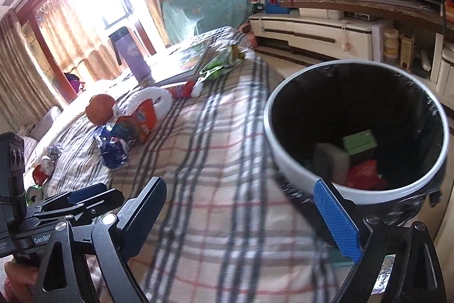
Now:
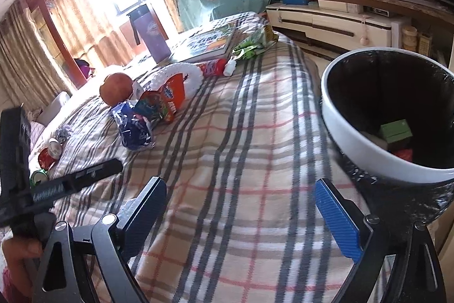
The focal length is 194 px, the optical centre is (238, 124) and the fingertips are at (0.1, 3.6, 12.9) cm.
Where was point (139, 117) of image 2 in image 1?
[116, 140]
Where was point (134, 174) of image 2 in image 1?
[113, 189]
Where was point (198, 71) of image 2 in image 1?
[167, 94]
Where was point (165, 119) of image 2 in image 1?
[139, 140]
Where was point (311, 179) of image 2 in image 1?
[249, 196]
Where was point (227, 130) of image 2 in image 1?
[188, 150]
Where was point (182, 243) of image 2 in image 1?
[148, 248]
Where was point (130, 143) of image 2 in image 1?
[108, 163]
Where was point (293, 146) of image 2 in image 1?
[239, 165]
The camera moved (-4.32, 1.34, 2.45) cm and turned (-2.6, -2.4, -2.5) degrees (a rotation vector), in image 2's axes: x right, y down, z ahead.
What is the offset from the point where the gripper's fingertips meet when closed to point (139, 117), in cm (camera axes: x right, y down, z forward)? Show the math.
Match in image 1: (116, 140)
Lens distortion: too large to triangulate
Estimated depth ≈ 23.4 cm
Right of the camera ≈ -13.2 cm
Down from the camera ≈ -0.9 cm
From the fingertips = (right, down, depth) − fingertips = (-13.2, -0.9, 23.4) − (0.1, 3.6, 12.9) = (-13.3, -4.5, 10.5) cm
Between the fingers? no
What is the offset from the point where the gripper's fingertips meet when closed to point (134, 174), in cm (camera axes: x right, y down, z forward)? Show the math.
Match in image 1: (113, 189)
Lens distortion: too large to triangulate
Estimated depth ≈ 21.9 cm
Right of the camera ≈ -13.5 cm
Down from the camera ≈ 6.4 cm
From the fingertips = (right, down, depth) − fingertips = (-13.5, 6.4, 21.9) − (0.1, 3.6, 12.9) = (-13.6, 2.8, 9.0) cm
Between the fingers? no
